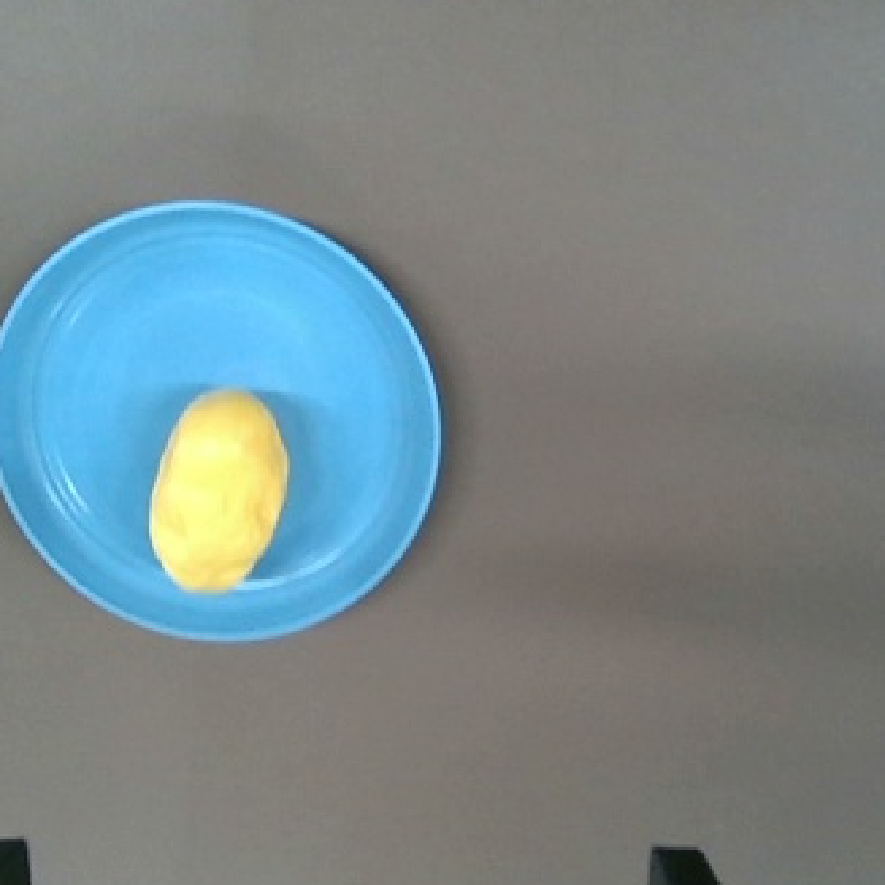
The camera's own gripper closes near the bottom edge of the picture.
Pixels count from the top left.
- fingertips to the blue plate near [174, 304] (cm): 33.8
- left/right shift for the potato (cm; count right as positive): -6.4
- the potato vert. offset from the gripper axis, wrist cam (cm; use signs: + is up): 3.6
